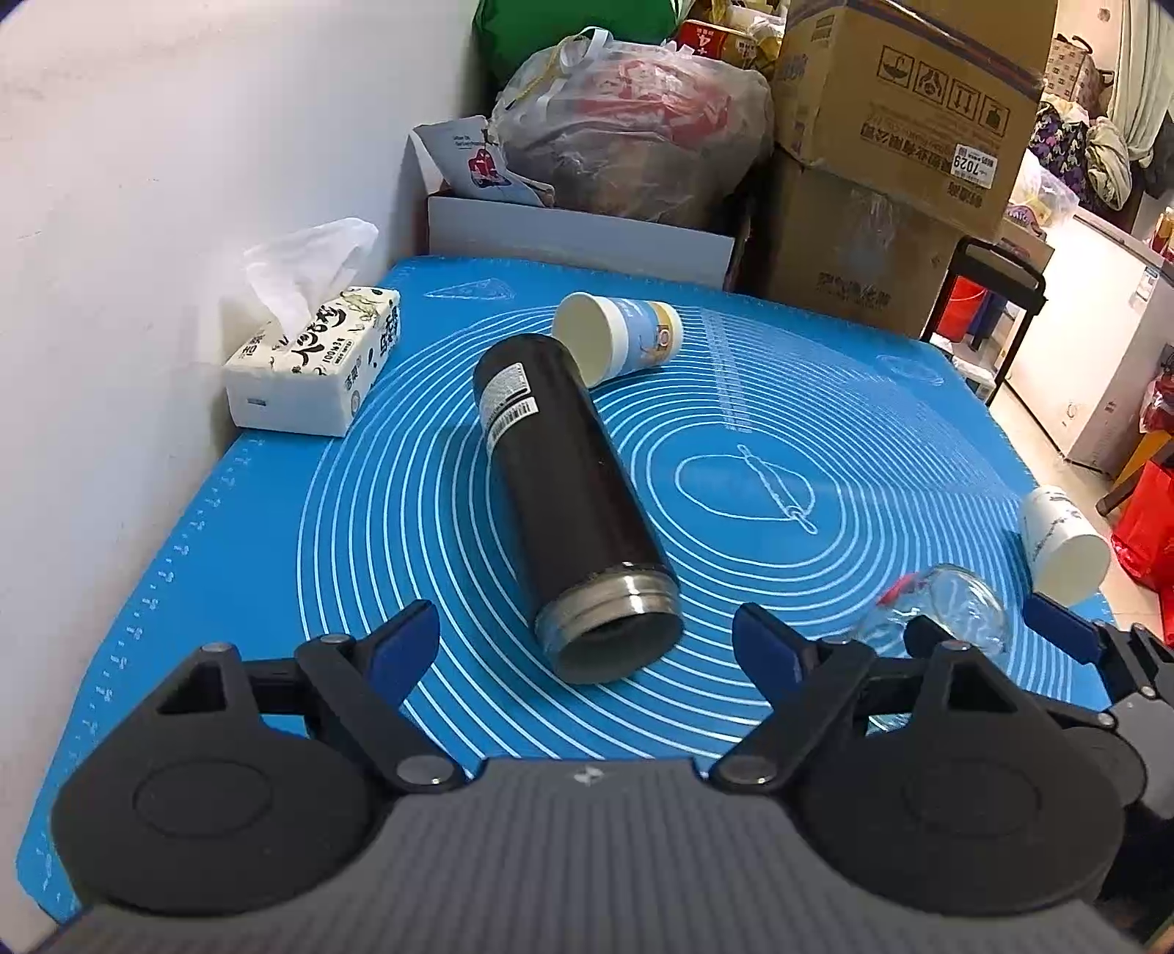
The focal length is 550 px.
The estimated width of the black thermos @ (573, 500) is 6cm.
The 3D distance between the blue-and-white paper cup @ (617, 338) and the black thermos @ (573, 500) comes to 18cm.
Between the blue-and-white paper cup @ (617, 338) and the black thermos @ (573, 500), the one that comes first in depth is the black thermos.
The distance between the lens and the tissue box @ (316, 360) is 30cm.
